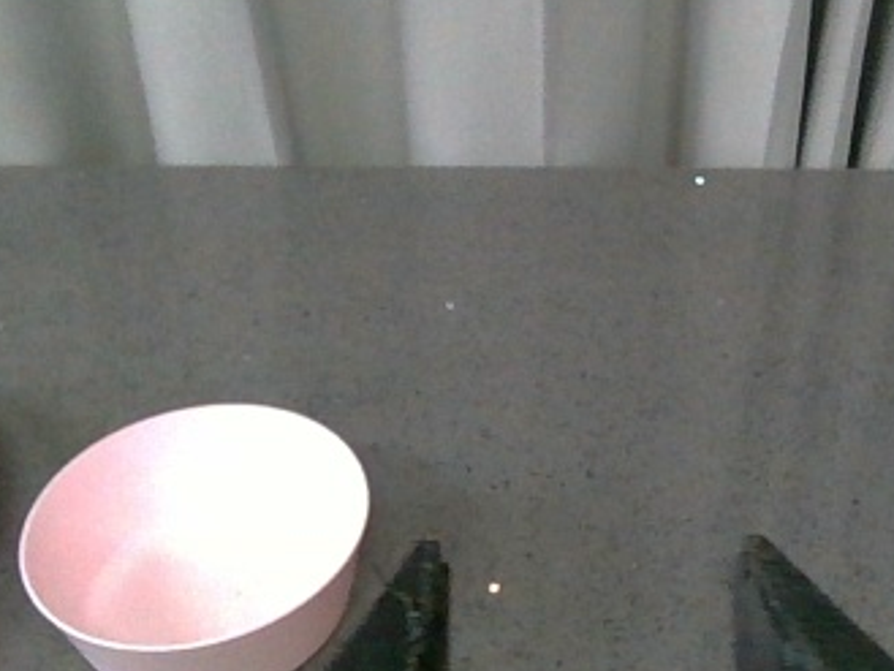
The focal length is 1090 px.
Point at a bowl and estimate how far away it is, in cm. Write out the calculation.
Pixel: (191, 544)
Edge pixels: (90, 659), (322, 427)
Apparent size = √((322 - 90)² + (659 - 427)²) = 328 px
Physical size ≈ 11.9 cm
Depth = focal length × physical size / apparent size = 1090 × 11.9 / 328 = 39.5 cm
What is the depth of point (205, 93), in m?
0.706
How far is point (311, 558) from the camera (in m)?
0.412
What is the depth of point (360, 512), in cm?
38.8
